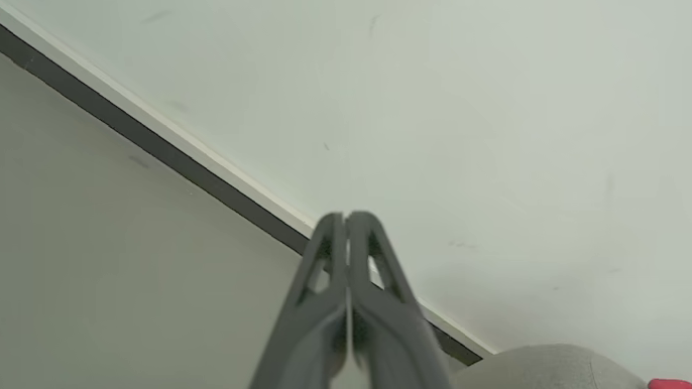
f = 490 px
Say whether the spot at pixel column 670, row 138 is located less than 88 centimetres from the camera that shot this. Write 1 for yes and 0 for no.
1

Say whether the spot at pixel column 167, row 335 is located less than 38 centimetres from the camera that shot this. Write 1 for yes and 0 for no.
0

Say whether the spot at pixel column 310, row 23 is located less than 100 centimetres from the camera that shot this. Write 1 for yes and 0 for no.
1

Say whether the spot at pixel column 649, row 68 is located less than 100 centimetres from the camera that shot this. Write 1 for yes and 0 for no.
1

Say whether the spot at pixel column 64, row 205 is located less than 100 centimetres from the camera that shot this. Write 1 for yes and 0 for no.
1

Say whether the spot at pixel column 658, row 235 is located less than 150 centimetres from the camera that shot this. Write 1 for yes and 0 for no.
1

